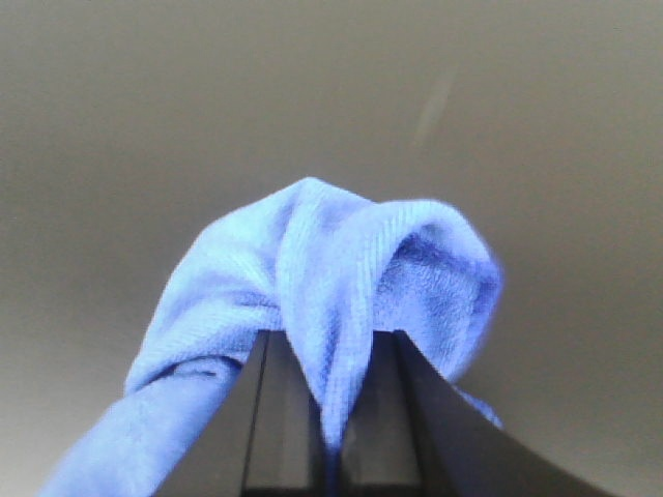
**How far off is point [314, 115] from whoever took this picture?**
It's 0.193 m away.

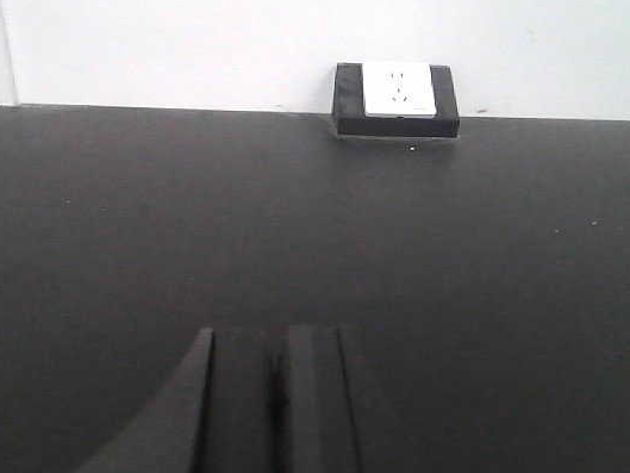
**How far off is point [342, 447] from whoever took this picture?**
It's 0.084 m away.

